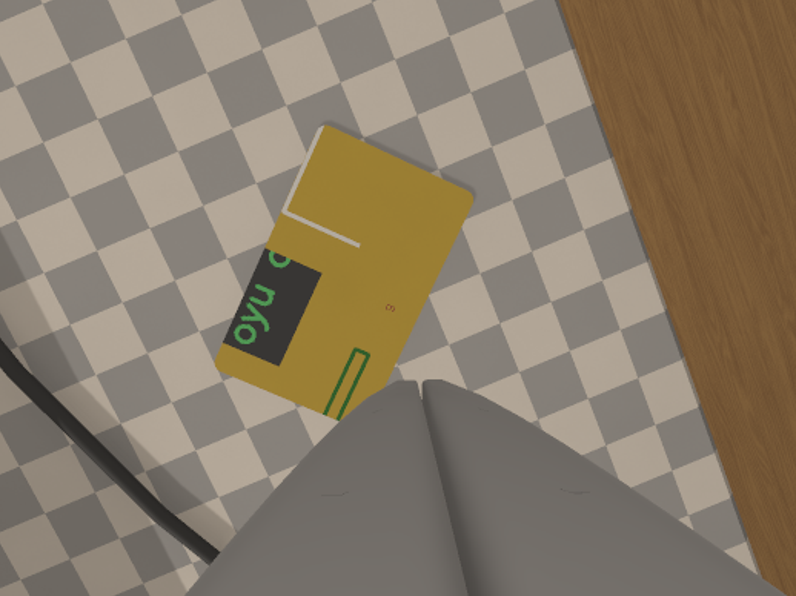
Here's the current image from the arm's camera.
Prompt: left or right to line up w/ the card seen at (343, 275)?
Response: Left

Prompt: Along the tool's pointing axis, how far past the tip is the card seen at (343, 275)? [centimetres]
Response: 7.0 centimetres

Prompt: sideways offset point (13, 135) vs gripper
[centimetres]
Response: 11.8 centimetres to the left

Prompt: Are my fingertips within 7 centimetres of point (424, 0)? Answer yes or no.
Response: No

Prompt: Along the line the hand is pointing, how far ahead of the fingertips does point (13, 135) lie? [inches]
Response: 2.8 inches

